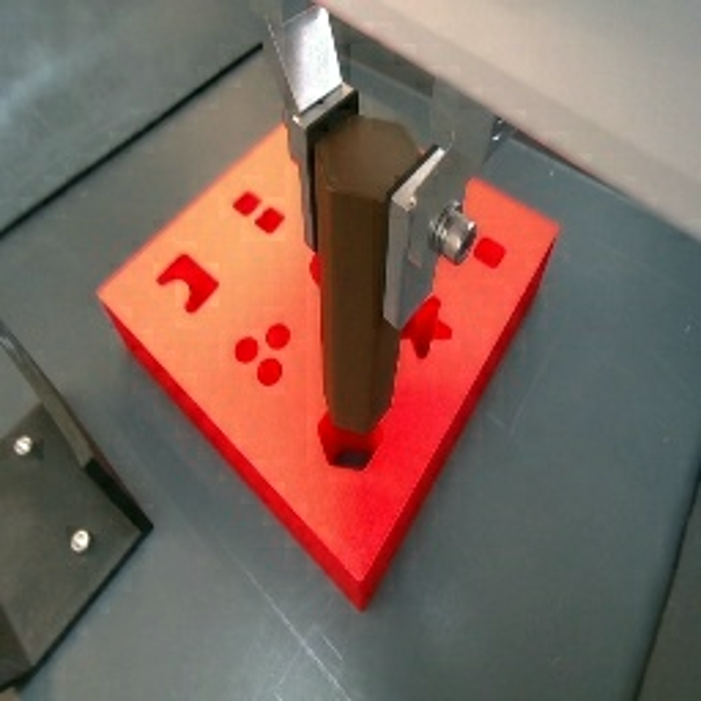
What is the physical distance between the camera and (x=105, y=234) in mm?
387

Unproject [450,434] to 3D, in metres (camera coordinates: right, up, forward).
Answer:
(0.061, -0.036, 0.243)

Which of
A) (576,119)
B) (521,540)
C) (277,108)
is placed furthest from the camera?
(277,108)

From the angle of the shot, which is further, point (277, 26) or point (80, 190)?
point (80, 190)

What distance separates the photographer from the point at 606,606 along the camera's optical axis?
0.23m

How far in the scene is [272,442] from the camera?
0.23 metres

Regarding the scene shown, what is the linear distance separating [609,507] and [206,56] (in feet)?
1.68

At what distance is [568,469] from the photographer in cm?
26.8

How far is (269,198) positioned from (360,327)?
20.2 centimetres

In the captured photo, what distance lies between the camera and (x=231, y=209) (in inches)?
12.57

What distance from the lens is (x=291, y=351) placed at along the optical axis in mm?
258

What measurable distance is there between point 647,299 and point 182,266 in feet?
1.14

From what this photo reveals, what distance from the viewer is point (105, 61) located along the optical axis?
436 mm

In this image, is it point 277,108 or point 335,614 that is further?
point 277,108

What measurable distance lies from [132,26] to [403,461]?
0.46 metres

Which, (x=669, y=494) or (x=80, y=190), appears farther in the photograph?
(x=80, y=190)

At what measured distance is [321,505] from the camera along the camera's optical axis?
8.44 inches

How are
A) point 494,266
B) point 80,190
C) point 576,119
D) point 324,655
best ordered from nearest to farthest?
point 576,119 < point 324,655 < point 494,266 < point 80,190

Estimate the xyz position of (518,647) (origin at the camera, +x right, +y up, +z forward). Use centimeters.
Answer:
(9.4, -11.9, 22.5)

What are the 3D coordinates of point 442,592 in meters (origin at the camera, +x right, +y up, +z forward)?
(0.056, -0.102, 0.239)

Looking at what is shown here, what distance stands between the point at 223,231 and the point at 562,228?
28.2 centimetres

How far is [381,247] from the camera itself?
12.5 cm

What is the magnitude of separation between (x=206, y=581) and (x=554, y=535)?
8.08 inches
